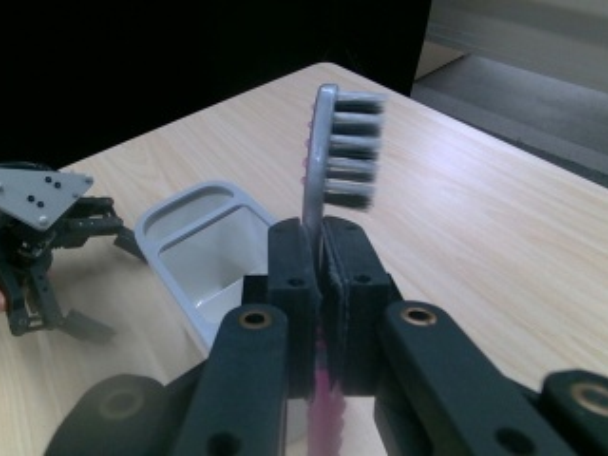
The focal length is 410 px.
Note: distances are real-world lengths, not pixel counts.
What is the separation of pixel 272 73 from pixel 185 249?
91.7 cm

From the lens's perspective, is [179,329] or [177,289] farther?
[179,329]

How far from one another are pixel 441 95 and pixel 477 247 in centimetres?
172.4

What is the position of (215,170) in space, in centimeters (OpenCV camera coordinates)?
(-10.8, -7.1, 49.7)

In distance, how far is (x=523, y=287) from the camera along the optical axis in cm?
35.0

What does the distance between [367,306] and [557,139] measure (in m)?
1.84

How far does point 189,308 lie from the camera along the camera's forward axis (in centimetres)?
21.8

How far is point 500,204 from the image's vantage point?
1.387 feet

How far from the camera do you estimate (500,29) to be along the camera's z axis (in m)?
1.46

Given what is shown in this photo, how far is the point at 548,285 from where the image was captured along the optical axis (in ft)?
1.15

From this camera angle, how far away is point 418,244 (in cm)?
39.2

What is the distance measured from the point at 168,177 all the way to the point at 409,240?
0.956ft

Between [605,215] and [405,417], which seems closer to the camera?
[405,417]

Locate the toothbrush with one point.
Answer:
(327,179)

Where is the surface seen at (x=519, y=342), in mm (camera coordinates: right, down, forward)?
(159, 85, 317)

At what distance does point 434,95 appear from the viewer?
192.9 cm

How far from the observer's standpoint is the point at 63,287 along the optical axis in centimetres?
38.2

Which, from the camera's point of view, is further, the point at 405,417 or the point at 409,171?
the point at 409,171
